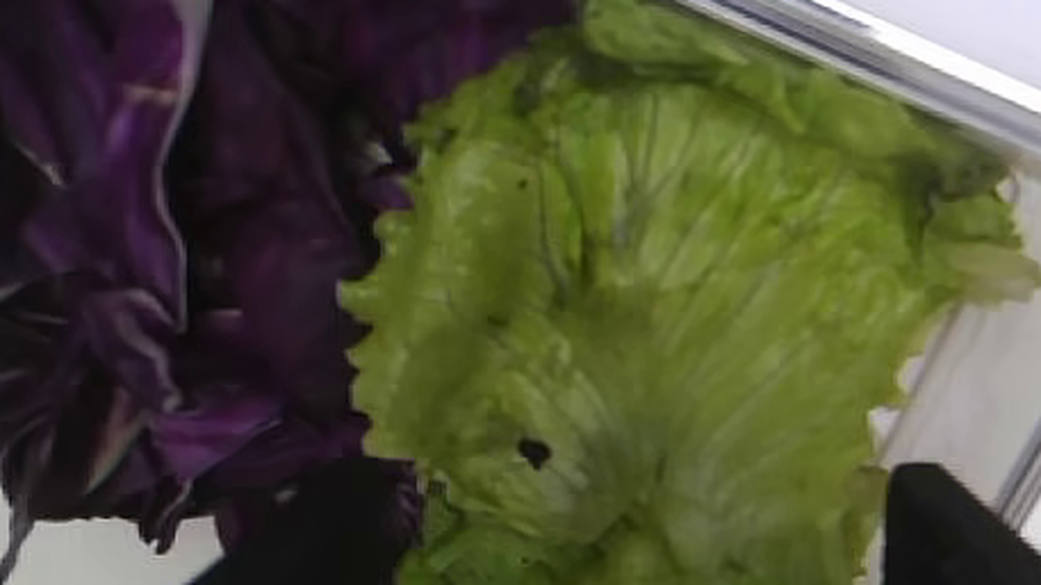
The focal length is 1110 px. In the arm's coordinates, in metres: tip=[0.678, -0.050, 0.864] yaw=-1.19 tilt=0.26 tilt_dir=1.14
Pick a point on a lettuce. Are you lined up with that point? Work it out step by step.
Lettuce: pixel (675, 251)
Going straight down, the gripper lands at: (697, 390)
Gap right in the image ≈ -0.004 m
Gap up in the image ≈ 0.021 m
Image right, in the arm's axes = (cos(yaw), sin(yaw)) = (cos(-1.19), sin(-1.19)) = (0.372, -0.928)
Image up, in the arm's axes = (-sin(yaw), cos(yaw)) = (0.928, 0.372)
Move = gap right × image right + gap up × image up = -0.004 × (0.372, -0.928) + 0.021 × (0.928, 0.372) = (0.018, 0.012) m
New position = tip + move = (0.678, -0.050) + (0.018, 0.012) = (0.696, -0.038) m
Distance to move = √(0.018² + 0.012²) = 0.022 m
Lined up (within 0.02 m)? 0.022 ≥ 0.02, so no
